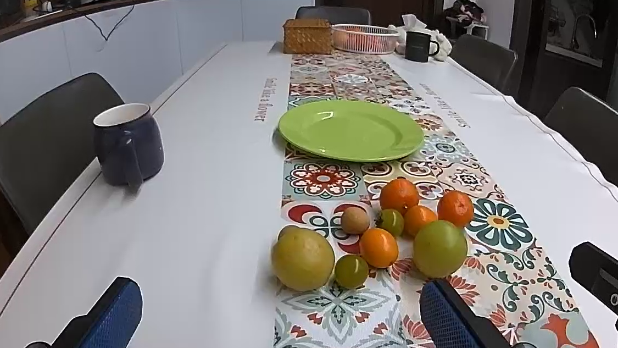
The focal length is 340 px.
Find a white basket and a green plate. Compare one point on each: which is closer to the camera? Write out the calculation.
White basket: at (350, 38), depth ~ 106.2 cm
Green plate: at (362, 132), depth ~ 51.2 cm
Comparison: 51.2 < 106.2
Closer to the camera: green plate
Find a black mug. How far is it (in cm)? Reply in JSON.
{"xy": [127, 137], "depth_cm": 36.2}
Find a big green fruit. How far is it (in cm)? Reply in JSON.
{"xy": [441, 243], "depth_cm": 25.0}
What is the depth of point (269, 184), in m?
0.404
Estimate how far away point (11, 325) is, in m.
0.216
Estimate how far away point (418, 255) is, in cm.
26.1
